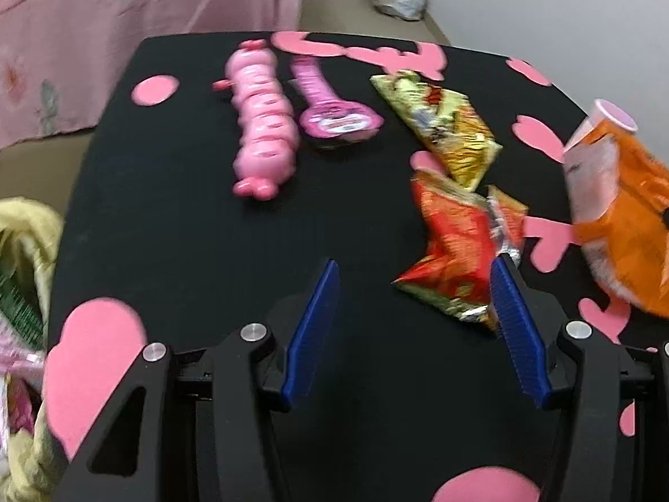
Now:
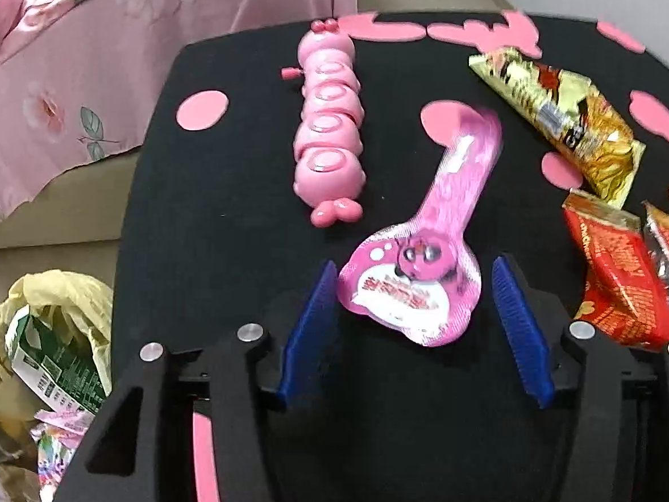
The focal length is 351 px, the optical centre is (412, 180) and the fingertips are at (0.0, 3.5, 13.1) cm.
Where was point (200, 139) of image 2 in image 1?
[151, 114]
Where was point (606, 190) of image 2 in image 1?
[463, 177]
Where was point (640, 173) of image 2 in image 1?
[496, 167]
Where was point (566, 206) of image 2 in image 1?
[414, 180]
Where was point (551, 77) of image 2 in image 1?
[437, 94]
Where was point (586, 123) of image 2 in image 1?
[456, 128]
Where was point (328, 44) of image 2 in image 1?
[255, 60]
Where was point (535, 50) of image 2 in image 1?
[436, 75]
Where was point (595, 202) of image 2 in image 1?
[447, 183]
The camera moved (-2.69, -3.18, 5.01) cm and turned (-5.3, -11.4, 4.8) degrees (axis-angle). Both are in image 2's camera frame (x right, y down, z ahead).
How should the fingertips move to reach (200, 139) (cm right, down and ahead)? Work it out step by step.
Same point in image 1: (151, 114)
Lens distortion: too large to triangulate
Depth ~ 18.2 cm
Right of the camera ~ -12.7 cm
Down from the camera ~ -2.5 cm
From the fingertips = (right, down, depth) - fingertips = (-12.7, -2.5, 18.2) - (0.0, 3.5, 13.1) = (-12.7, -6.0, 5.1) cm
Between the fingers? no
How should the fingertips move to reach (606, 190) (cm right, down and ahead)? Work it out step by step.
Same point in image 1: (463, 177)
Lens distortion: too large to triangulate
Depth ~ 16.3 cm
Right of the camera ~ 10.2 cm
Down from the camera ~ 0.5 cm
From the fingertips = (right, down, depth) - fingertips = (10.2, 0.5, 16.3) - (0.0, 3.5, 13.1) = (10.2, -3.0, 3.2) cm
Between the fingers? no
